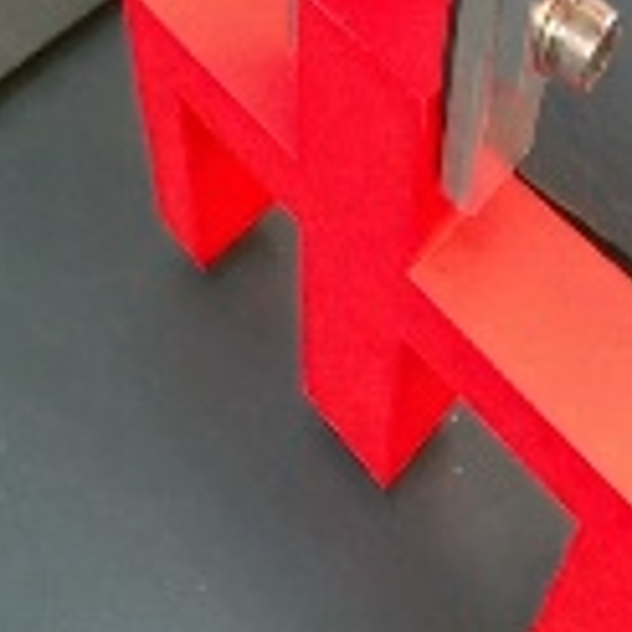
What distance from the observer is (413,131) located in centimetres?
13.3

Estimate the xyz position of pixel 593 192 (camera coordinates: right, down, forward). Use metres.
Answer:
(0.085, -0.028, 0.241)

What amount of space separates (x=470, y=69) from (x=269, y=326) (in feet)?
0.419

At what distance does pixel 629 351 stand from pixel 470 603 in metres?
0.077

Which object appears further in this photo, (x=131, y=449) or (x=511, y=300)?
(x=131, y=449)

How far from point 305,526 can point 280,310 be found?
0.172ft

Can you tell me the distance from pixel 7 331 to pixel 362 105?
0.141 meters

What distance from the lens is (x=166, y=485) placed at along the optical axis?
0.216m

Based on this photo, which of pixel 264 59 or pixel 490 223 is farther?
pixel 264 59

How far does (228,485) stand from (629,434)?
0.112m

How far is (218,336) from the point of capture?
237 mm

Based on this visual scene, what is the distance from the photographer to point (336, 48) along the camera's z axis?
140mm

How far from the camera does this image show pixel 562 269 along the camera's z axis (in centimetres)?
15.3

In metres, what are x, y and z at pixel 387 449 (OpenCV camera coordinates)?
(0.018, 0.024, 0.196)

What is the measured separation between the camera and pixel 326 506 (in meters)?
0.213

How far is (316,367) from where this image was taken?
205 millimetres

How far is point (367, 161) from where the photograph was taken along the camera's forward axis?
5.80 inches

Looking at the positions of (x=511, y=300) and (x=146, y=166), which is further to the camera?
(x=146, y=166)

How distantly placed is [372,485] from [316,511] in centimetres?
1.6

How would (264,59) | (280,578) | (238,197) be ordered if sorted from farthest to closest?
1. (238,197)
2. (280,578)
3. (264,59)

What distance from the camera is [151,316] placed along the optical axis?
240 mm

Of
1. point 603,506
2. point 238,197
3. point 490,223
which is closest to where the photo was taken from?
point 603,506

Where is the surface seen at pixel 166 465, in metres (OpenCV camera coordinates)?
(-0.039, 0.029, 0.219)
